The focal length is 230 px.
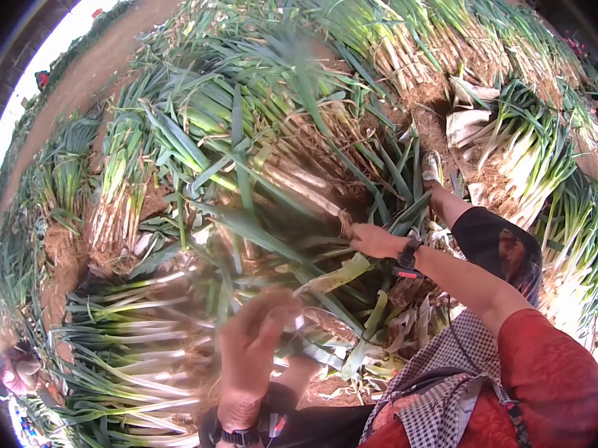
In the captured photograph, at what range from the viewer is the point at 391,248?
41.1 centimetres

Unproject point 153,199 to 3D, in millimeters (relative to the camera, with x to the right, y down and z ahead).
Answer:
(-652, -119, 880)

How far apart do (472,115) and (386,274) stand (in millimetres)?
751

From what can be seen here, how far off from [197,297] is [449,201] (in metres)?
0.855

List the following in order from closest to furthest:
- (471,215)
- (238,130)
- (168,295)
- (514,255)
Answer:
(514,255)
(471,215)
(238,130)
(168,295)

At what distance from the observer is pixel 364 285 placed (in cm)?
53.5

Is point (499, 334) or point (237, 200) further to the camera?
point (237, 200)

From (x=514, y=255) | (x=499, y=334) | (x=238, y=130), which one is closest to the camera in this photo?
(x=499, y=334)

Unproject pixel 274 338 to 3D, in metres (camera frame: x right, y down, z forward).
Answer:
(-0.026, 0.118, 0.217)

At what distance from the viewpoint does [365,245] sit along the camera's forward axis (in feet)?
1.503

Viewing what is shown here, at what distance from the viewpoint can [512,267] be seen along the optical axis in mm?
300

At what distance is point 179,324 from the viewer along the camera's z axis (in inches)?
25.94

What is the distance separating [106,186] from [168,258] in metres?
0.549

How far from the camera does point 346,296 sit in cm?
52.7

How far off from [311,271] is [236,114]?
514 millimetres

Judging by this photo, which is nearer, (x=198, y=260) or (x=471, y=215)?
(x=471, y=215)

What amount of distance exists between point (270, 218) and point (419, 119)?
2.333ft

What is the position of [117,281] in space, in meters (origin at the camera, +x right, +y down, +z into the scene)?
(-0.877, 0.257, 0.820)

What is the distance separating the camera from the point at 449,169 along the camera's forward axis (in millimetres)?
713

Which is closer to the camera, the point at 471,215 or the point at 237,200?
the point at 471,215

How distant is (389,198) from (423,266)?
31.1 centimetres

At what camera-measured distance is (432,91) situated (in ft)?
2.292

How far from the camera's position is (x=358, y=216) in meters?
0.627
